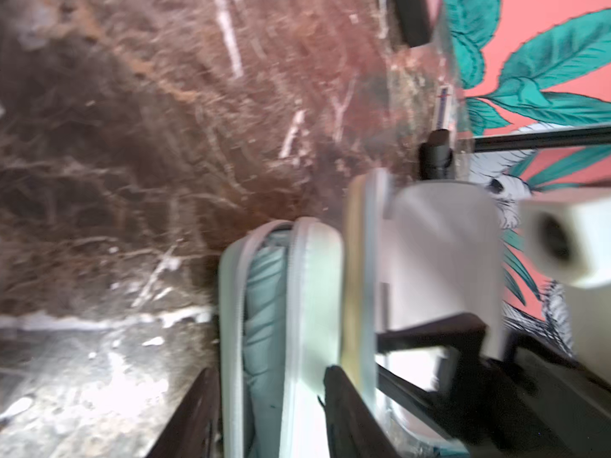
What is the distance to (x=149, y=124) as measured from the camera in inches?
4.51

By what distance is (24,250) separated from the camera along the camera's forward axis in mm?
84

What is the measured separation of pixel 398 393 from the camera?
0.182m

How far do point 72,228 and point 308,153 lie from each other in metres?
0.157

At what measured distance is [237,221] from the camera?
0.161m

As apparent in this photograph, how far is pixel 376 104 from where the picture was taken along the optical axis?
304 millimetres

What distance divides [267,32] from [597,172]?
35.72 inches

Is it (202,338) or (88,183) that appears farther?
(202,338)

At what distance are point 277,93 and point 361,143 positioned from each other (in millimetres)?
127

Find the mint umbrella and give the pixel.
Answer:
[265,305]

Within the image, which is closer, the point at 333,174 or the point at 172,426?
the point at 172,426

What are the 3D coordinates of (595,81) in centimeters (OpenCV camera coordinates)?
(57.7, -28.0, 65.0)

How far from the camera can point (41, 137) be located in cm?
8.5

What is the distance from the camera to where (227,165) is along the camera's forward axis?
0.152 meters

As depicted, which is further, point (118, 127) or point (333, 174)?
point (333, 174)

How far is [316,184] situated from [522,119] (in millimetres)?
794

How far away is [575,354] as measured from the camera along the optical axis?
0.153 metres

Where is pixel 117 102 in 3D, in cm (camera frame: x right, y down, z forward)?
(-7.5, -4.7, 10.3)
